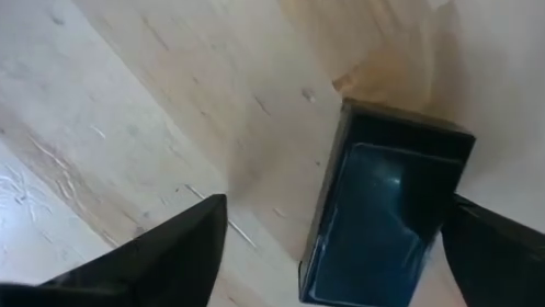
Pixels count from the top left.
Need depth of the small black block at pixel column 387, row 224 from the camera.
Around 97 mm.
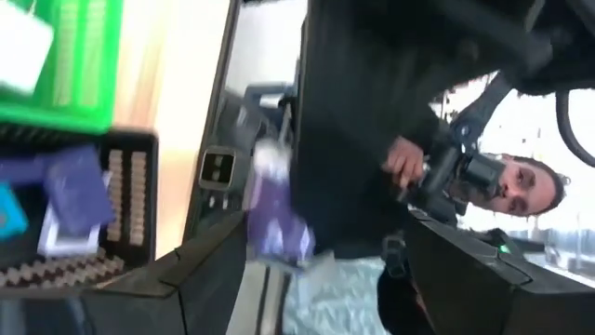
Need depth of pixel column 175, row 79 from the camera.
Around 318 mm.
